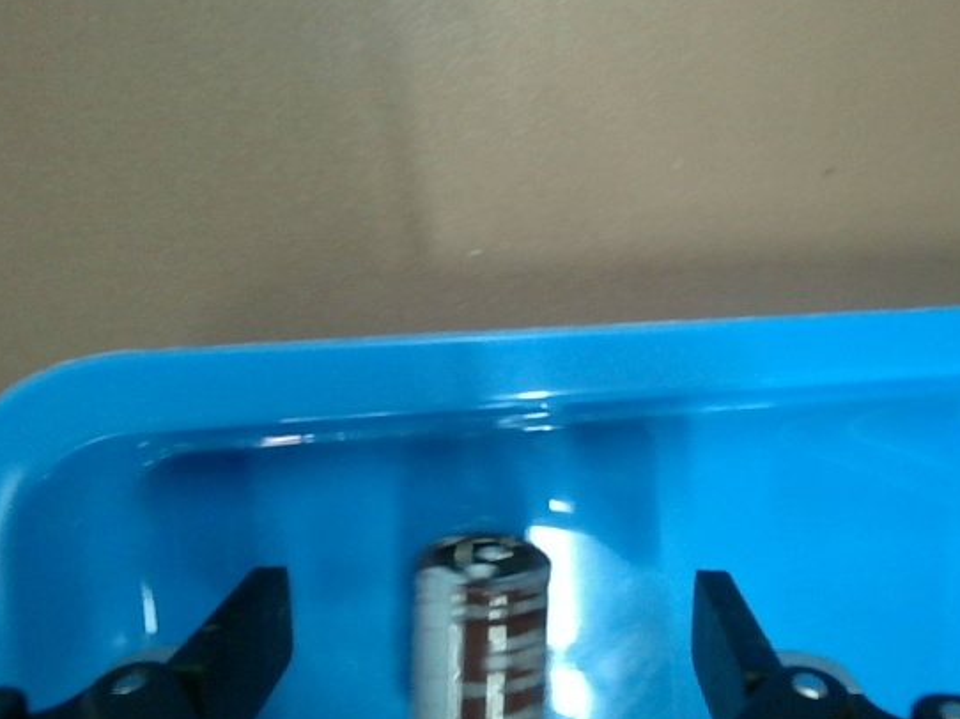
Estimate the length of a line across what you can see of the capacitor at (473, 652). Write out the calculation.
Physical size ≈ 2.6 cm
Edge pixels: (413, 650), (544, 656)
Apparent size = √((544 − 413)² + (656 − 650)²) = 131 px
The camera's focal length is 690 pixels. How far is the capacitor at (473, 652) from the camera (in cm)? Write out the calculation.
Distance = focal length × physical size ÷ apparent size = 690 × 2.6 ÷ 131 = 13.7 cm
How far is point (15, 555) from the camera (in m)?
0.117
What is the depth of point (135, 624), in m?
0.143
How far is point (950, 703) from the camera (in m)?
0.099
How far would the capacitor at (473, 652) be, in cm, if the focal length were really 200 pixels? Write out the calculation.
Distance = focal length × physical size ÷ apparent size = 200 × 2.6 ÷ 131 = 4.0 cm
